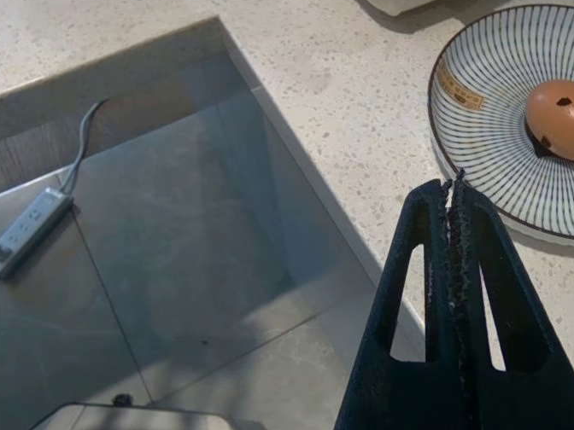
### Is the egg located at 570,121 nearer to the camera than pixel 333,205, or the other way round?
In this photo, of pixel 333,205 and the egg located at 570,121, the one closer to the camera is the egg located at 570,121.

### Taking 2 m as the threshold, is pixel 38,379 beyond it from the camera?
No.

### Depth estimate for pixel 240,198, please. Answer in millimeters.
From the viewpoint of this photo, pixel 240,198 is 1307 mm away.

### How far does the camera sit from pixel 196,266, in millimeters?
Relative to the camera, pixel 196,266 sits at a depth of 1241 mm.

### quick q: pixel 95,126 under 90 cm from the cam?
No.

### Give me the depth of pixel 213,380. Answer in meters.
The depth of pixel 213,380 is 1.127 m.

